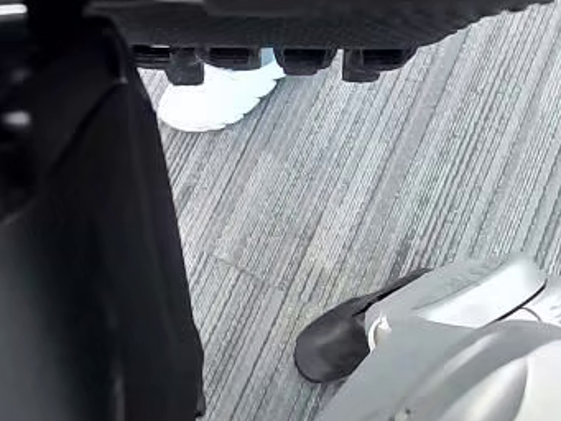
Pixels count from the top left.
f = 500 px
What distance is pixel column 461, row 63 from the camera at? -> I'd estimate 62.6 centimeters.
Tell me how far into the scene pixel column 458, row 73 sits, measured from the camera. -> Somewhere near 62.4 centimeters.
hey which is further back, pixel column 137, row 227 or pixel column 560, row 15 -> Pixel column 560, row 15 is further away.
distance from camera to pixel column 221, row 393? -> About 60.6 centimeters from the camera.
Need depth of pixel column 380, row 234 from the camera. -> Estimated at 60.7 centimeters.
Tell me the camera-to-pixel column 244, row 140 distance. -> Estimated at 64.9 centimeters.
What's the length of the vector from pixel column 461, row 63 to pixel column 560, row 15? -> That's roughly 13.1 centimeters.
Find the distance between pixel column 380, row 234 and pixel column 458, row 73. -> Somewhere around 22.6 centimeters.
